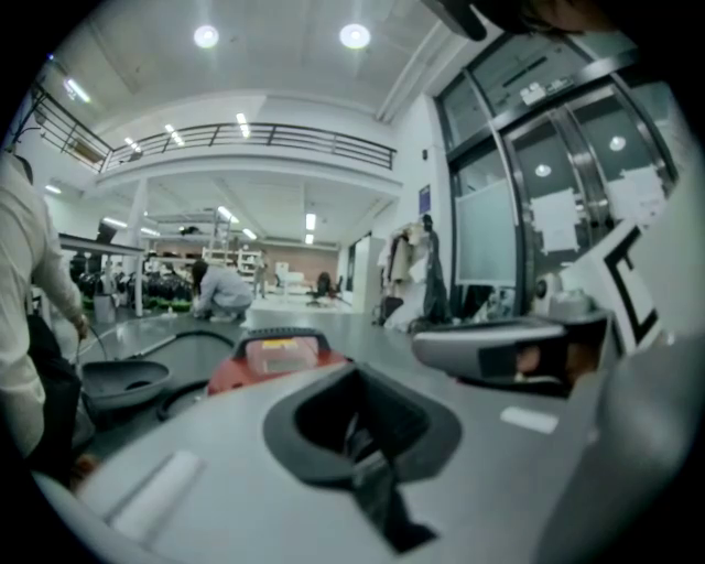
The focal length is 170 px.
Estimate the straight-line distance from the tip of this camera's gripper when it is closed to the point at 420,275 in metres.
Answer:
1.95

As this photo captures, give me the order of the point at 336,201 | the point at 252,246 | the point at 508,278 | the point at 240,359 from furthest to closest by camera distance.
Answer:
the point at 252,246
the point at 336,201
the point at 508,278
the point at 240,359

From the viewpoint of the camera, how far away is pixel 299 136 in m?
2.29

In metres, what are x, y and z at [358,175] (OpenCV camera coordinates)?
(0.073, -1.824, 2.533)

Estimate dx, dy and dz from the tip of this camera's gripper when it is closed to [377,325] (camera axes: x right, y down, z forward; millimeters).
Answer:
(303, 532, 2067)

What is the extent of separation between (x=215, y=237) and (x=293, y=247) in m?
3.20

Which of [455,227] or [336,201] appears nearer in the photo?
[455,227]

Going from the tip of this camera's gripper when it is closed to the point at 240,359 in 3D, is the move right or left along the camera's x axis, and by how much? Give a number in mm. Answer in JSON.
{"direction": "left", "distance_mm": 168}

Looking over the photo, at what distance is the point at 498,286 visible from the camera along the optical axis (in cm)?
145.8

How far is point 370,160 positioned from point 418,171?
3.354ft

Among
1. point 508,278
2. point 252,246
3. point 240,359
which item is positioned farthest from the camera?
point 252,246

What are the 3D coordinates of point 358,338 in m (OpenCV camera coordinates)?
(0.043, 0.571, 1.616)

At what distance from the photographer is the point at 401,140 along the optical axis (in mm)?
2699

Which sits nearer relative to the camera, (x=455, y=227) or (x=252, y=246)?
(x=455, y=227)

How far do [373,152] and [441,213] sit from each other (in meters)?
2.02

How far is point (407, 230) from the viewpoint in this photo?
2.19 meters

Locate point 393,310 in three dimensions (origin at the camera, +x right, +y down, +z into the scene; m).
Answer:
(0.510, 0.359, 2.080)

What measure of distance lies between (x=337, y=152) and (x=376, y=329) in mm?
3057

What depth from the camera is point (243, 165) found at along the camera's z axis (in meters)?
1.93

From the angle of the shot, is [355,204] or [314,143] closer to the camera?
[314,143]

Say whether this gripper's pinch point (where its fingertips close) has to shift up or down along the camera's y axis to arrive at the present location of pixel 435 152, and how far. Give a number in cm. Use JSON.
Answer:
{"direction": "up", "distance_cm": 195.0}

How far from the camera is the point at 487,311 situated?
1.14 m

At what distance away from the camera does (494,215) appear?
4.929 feet

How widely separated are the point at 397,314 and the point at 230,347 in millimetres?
1755

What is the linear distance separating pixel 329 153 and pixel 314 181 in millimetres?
652

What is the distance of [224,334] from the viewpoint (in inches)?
47.61

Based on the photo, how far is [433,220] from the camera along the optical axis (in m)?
1.99
